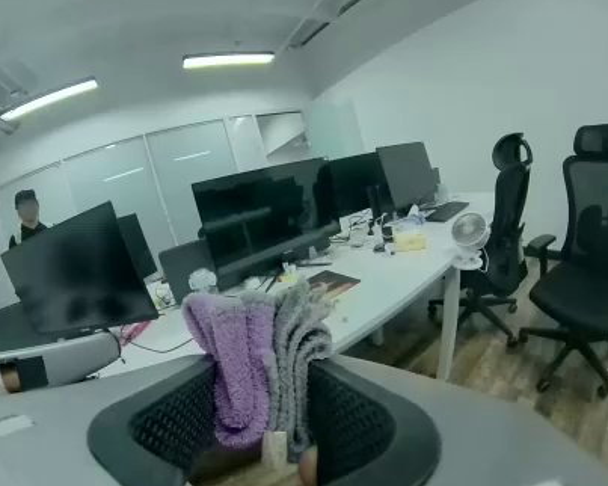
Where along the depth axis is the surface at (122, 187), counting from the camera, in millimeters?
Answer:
Around 2428 mm.
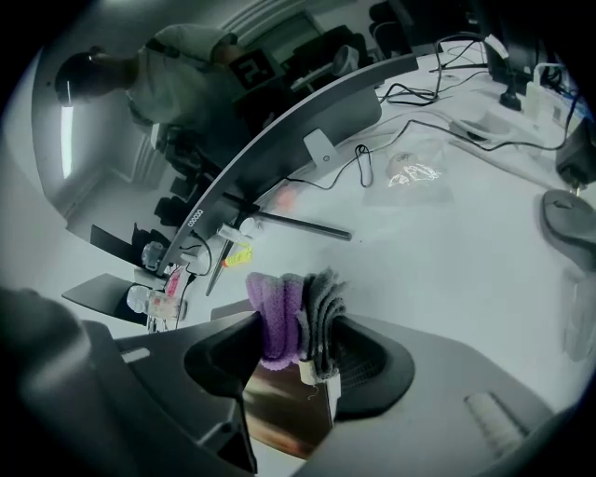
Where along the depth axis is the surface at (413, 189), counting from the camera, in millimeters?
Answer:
Around 117 mm.
